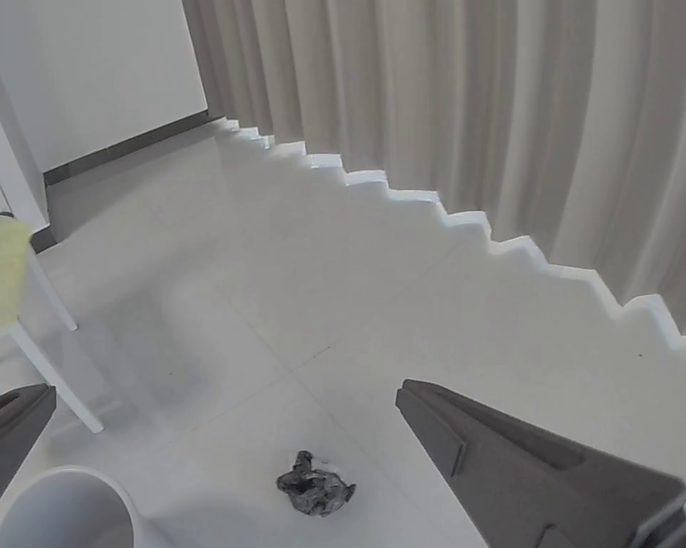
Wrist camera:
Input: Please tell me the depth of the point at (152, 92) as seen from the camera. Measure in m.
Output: approximately 1.77 meters
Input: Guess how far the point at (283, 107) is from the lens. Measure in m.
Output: approximately 1.57 meters
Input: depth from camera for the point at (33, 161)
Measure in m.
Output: approximately 1.40 meters
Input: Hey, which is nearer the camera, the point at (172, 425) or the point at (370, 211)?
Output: the point at (172, 425)
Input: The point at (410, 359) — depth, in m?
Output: approximately 0.88 meters
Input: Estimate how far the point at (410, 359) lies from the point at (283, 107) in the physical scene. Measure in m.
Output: approximately 1.25 meters
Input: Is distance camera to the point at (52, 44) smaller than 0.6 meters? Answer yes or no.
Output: no
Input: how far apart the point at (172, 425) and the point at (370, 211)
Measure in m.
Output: approximately 0.95 meters
